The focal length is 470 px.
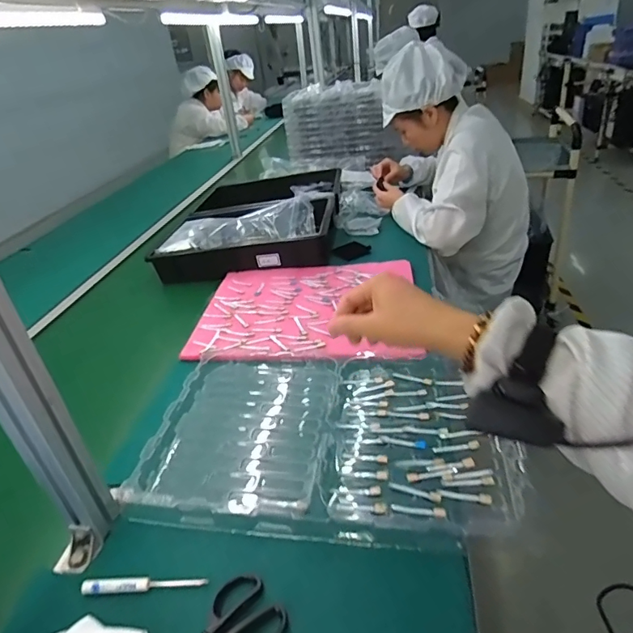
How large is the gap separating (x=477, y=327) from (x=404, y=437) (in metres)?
0.273

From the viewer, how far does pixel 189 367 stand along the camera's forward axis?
31.86 inches

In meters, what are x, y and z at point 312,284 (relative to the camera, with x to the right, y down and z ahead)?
(-0.008, -0.069, 1.013)

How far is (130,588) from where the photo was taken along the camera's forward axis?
18.91 inches

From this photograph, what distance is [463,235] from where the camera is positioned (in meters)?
1.123

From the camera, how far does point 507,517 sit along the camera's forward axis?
0.513 m

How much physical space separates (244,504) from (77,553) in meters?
0.191

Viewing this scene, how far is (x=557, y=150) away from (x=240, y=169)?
1.502m

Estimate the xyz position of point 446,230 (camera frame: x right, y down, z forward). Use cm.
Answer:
(30.9, -20.5, 111.2)

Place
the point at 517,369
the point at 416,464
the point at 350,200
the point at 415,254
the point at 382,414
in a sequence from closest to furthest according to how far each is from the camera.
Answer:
the point at 517,369 → the point at 416,464 → the point at 382,414 → the point at 415,254 → the point at 350,200

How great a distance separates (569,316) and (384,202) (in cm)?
109.5

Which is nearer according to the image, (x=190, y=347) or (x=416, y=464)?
(x=416, y=464)

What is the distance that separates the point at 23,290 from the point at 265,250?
0.904 metres

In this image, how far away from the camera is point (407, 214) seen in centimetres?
119.7

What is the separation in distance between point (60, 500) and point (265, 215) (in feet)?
2.465

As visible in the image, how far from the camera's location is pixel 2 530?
829 mm

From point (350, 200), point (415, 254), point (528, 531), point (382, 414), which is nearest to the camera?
point (382, 414)

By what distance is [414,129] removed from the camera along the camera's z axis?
1.253 metres

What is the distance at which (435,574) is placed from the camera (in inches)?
18.69

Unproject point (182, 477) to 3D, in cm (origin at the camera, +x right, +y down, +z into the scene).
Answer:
(-17.3, 20.9, 60.4)

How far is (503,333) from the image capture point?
1.254 ft

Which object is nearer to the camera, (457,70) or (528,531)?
(528,531)

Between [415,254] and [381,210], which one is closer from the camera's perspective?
[415,254]
